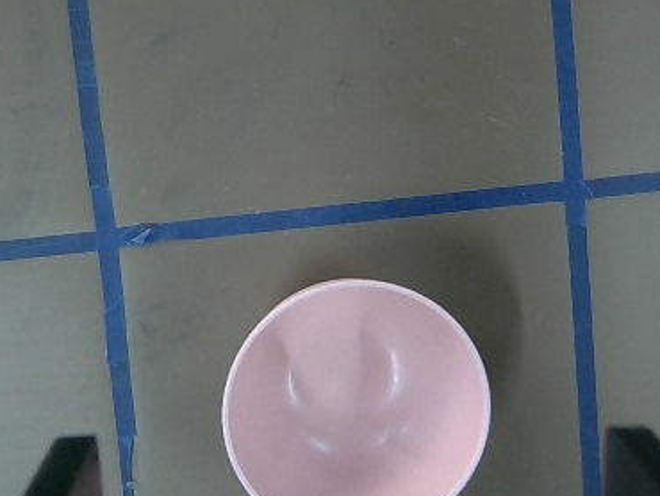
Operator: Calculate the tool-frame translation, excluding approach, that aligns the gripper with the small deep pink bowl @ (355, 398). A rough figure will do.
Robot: 21 millimeters to the right, then 93 millimeters down
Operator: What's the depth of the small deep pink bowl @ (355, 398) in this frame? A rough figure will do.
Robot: around 420 millimeters
